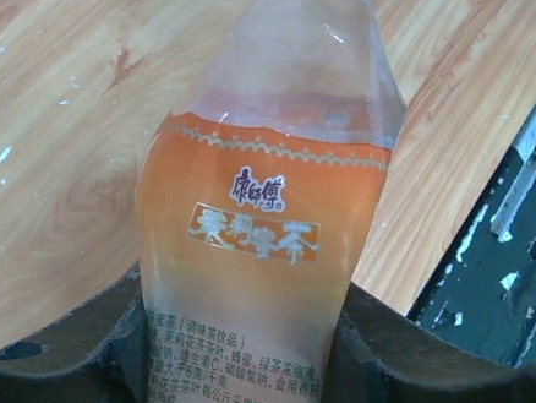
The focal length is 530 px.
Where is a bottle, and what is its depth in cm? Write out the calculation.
Position in the image: (260, 189)
Endpoints: (145, 164), (369, 221)
Size in pixels = √((369 - 145)² + (221 - 164)²) = 231 px
True size ≈ 4.6 cm
Distance from the camera = focal length · true size / size in pixels = 530 · 4.6 / 231 = 10.6 cm
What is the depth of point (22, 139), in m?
0.254
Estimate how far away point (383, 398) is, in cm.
6.1
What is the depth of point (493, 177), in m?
0.329
